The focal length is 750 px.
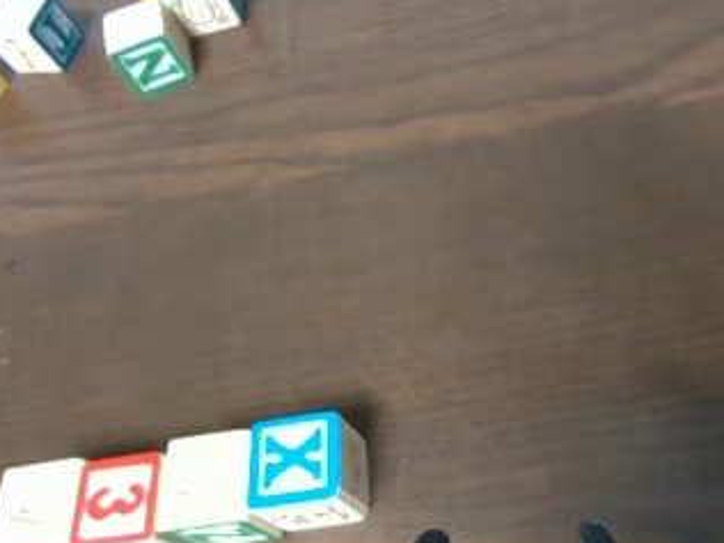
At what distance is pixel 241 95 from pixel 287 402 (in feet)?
0.560

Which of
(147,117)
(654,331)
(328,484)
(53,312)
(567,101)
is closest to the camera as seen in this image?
(328,484)

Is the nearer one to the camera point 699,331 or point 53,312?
point 699,331

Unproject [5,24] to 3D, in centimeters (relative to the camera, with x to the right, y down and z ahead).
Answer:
(-17.6, -12.4, 42.2)

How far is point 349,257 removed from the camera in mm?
315

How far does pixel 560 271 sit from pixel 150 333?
170 mm

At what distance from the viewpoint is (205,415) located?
297 mm

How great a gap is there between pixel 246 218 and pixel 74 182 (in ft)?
0.330

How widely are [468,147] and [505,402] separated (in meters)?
0.120

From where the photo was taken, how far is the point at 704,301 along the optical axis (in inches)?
9.93

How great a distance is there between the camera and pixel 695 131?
291 mm

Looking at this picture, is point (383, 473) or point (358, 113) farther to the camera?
point (358, 113)

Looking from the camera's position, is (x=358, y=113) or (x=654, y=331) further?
(x=358, y=113)

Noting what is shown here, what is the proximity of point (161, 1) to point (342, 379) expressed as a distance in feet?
0.739

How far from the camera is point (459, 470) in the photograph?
0.825 ft

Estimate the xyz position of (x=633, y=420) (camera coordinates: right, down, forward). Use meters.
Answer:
(0.092, 0.051, 0.240)

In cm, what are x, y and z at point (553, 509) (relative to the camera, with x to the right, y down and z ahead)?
(6.3, 7.8, 23.4)

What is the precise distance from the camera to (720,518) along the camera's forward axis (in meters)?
0.214

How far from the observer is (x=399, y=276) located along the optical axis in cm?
30.2

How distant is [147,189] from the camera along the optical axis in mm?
373

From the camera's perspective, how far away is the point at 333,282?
0.310m

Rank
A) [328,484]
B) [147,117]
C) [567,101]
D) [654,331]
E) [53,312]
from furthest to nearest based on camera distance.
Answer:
[147,117] → [53,312] → [567,101] → [654,331] → [328,484]

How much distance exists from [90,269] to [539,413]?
0.214m
